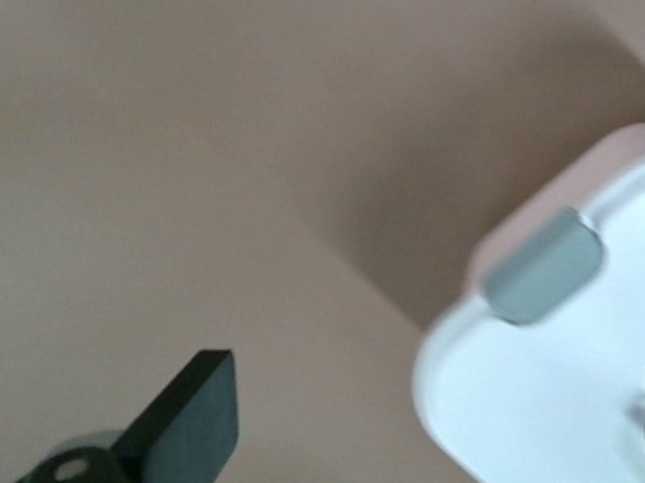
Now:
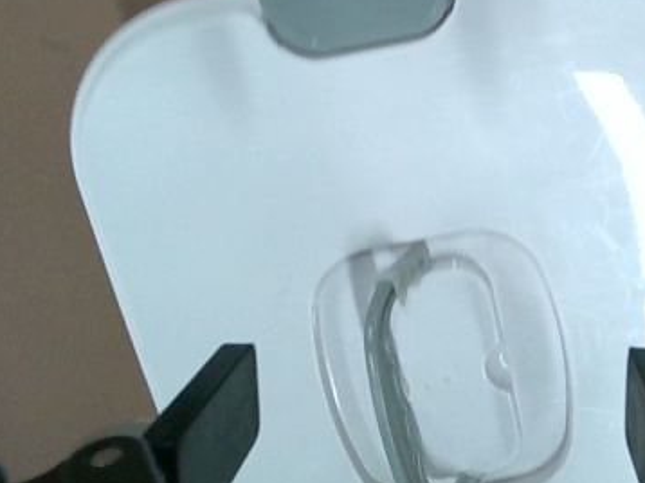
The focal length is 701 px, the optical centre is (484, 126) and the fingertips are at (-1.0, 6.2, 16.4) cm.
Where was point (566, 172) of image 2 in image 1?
out of view
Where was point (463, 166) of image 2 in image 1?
out of view
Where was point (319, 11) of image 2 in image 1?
[531, 296]
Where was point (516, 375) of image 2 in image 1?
out of view
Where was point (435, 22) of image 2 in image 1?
[597, 262]
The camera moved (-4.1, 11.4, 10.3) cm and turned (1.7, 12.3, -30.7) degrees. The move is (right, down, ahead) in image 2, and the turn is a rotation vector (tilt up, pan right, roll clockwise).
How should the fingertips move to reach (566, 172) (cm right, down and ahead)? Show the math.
Match in image 1: out of view, so can't triangulate
Depth by eye ≈ 26.3 cm
Right of the camera = (x − centre x) × depth / focal length = (566 − 484) × 26.3 / 701 = 3.1 cm
Down from the camera = (y − centre y) × depth / focal length = (172 − 126) × 26.3 / 701 = 1.7 cm
From the fingertips = (right, down, depth) − fingertips = (3.1, 1.7, 26.3) − (-1.0, 6.2, 16.4) = (4.1, -4.5, 9.9) cm
If I closed now, would that point be between the fingertips? no
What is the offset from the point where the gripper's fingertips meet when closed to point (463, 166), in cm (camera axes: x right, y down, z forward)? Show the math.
Match in image 1: out of view, so can't triangulate
Depth by eye ≈ 26.1 cm
Right of the camera = (x − centre x) × depth / focal length = (463 − 484) × 26.1 / 701 = -0.8 cm
Down from the camera = (y − centre y) × depth / focal length = (166 − 126) × 26.1 / 701 = 1.5 cm
From the fingertips = (right, down, depth) − fingertips = (-0.8, 1.5, 26.1) − (-1.0, 6.2, 16.4) = (0.2, -4.7, 9.7) cm
If I closed now, would that point be between the fingertips? no
